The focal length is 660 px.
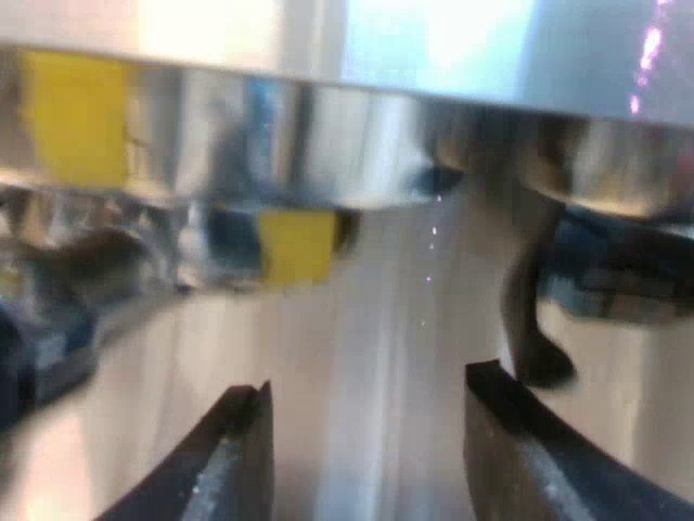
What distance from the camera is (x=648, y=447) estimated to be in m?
0.20

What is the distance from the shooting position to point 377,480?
206 mm

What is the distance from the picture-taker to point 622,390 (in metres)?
0.20

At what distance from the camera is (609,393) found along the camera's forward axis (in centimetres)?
20.1

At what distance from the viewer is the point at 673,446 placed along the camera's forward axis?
0.668 feet
